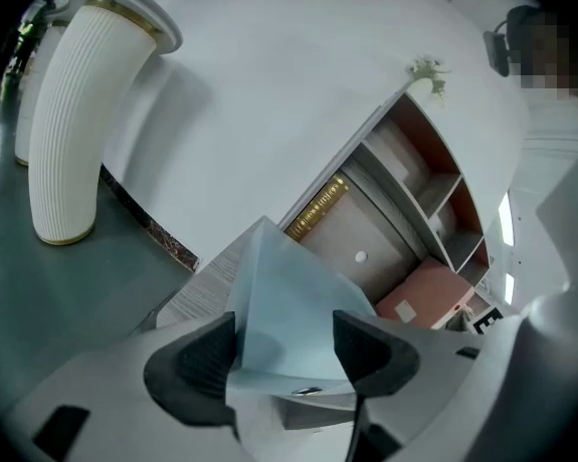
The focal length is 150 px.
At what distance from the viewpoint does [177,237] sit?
0.57 meters

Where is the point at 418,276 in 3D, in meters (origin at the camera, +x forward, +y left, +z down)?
(0.481, -0.516, 0.176)

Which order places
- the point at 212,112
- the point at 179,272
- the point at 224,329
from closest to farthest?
the point at 224,329 < the point at 212,112 < the point at 179,272

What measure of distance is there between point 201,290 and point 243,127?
1.684ft

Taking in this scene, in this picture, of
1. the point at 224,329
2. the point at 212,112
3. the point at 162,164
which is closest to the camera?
the point at 224,329

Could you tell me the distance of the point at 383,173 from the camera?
0.36 metres

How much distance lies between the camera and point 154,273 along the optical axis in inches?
18.75

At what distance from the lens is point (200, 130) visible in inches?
17.54

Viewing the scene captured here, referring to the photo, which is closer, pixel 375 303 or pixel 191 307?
pixel 191 307

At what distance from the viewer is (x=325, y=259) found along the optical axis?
21.77 inches

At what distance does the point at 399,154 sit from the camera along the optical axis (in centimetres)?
42.4

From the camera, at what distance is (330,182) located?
32.4cm

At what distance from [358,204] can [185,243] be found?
2.308 feet

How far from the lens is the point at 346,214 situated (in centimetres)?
49.7

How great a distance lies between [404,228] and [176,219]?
902 millimetres

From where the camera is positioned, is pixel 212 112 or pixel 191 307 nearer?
pixel 191 307

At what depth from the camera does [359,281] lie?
0.57 m

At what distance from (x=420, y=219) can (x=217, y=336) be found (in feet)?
1.79

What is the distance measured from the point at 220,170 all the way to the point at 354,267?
2.017 feet

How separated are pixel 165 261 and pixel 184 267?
0.09m

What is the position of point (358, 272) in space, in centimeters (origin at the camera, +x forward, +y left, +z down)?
(56.4, -27.8, 16.5)

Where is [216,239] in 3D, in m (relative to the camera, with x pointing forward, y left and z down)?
(0.562, 0.286, 0.032)
